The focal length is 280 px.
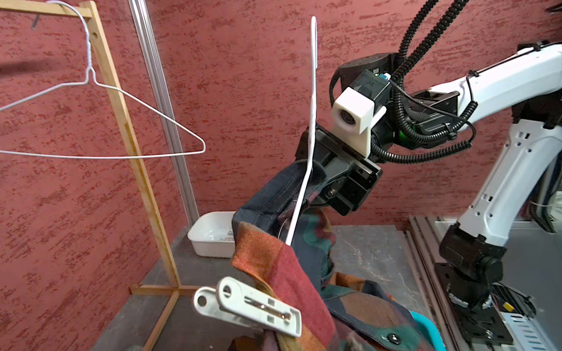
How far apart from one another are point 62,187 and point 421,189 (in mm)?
923

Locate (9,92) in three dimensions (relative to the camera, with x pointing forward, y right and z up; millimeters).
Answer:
(436, -470, 136)

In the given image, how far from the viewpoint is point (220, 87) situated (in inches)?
33.78

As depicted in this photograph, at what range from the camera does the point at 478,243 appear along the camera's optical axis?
0.527 metres

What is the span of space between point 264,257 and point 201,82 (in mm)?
805

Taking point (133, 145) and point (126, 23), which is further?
point (126, 23)

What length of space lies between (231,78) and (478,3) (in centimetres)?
59.7

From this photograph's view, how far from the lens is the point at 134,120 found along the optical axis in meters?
0.757

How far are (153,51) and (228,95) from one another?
25.6 cm

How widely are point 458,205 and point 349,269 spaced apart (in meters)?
0.393

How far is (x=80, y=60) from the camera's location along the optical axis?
58.7 centimetres

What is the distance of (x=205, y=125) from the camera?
0.908 m

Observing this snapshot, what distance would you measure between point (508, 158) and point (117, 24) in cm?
89.9

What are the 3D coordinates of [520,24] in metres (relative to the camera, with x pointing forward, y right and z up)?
(0.717, 0.512, 0.304)

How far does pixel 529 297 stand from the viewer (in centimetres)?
60.4

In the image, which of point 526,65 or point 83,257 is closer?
point 526,65

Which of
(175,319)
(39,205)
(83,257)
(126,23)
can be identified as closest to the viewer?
(39,205)

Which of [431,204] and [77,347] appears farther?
[431,204]

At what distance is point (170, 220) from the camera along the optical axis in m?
0.902

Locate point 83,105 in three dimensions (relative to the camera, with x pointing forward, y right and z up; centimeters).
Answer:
(58.9, -44.5, 14.9)

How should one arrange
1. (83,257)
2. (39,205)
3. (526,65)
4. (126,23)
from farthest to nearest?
(126,23)
(83,257)
(39,205)
(526,65)

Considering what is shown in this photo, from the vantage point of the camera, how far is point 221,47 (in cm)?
81.7

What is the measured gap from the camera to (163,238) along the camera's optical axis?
2.008ft
